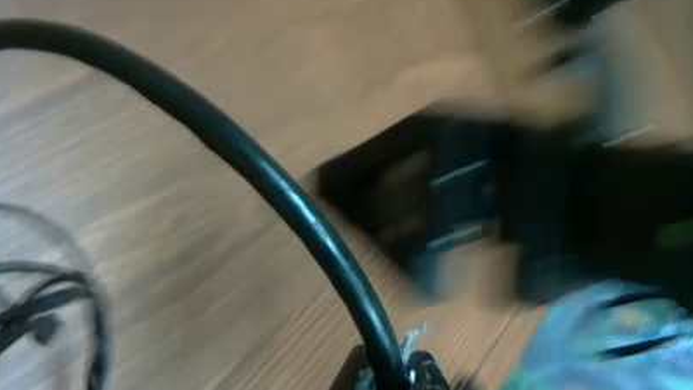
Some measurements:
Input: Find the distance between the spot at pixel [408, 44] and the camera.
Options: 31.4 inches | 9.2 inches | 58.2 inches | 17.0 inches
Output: 31.4 inches
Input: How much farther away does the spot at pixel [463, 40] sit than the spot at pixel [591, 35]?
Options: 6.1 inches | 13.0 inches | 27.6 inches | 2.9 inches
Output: 27.6 inches
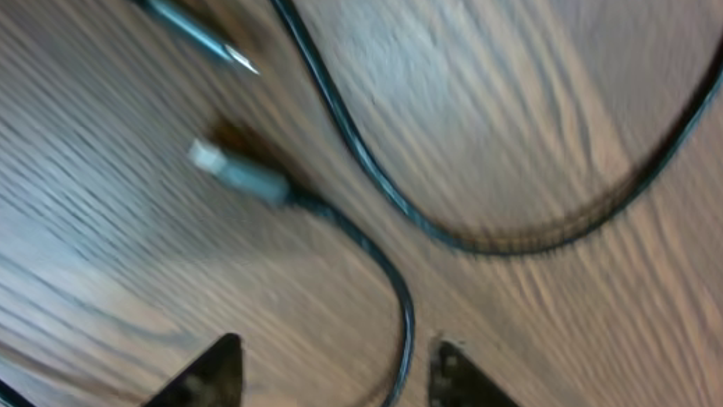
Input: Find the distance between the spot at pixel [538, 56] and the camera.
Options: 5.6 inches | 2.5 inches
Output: 5.6 inches
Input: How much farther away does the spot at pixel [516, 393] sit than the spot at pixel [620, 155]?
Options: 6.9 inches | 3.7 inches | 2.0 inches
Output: 2.0 inches
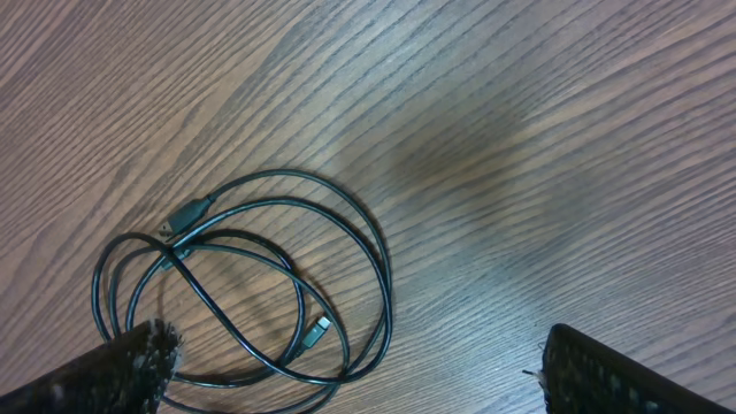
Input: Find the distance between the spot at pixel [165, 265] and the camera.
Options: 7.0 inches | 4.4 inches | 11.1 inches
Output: 11.1 inches
